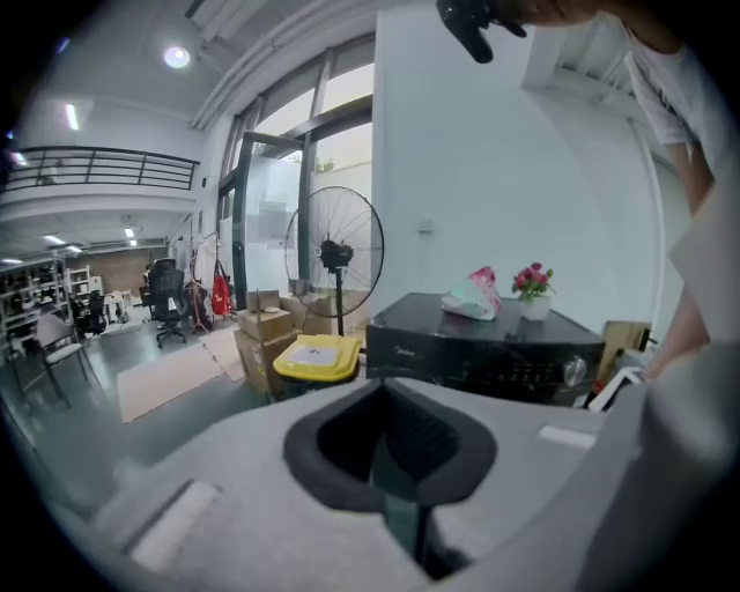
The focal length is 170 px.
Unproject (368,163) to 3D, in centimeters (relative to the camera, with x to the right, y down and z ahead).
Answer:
(-7.3, -121.9, 141.0)

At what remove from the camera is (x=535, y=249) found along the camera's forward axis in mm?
805

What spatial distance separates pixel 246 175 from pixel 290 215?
24.57 inches

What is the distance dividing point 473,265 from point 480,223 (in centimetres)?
25.7

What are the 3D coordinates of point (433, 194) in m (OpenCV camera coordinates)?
(0.360, -0.625, 0.988)

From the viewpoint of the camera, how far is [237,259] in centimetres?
141.0

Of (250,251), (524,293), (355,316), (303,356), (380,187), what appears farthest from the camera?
(355,316)

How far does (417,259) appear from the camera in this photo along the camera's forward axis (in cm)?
109.7

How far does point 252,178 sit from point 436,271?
192.7 centimetres

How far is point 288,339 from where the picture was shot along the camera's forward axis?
3.717ft

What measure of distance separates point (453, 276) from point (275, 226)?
1761mm

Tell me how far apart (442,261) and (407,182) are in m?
0.579

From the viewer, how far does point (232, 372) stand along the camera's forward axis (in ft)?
4.090

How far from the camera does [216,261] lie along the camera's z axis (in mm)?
2033

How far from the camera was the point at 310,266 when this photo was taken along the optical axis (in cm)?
183.3

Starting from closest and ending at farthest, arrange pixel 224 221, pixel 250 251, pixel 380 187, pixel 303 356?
pixel 303 356, pixel 380 187, pixel 250 251, pixel 224 221

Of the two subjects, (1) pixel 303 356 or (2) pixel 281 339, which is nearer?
(1) pixel 303 356

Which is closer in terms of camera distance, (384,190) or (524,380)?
(524,380)

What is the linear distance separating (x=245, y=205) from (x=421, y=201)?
1617 millimetres

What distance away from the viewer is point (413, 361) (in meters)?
0.376

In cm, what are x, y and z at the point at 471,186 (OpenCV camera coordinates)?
(58.1, -65.4, 88.9)

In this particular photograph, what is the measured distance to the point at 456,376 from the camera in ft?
1.098

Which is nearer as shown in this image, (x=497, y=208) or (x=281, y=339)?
(x=497, y=208)
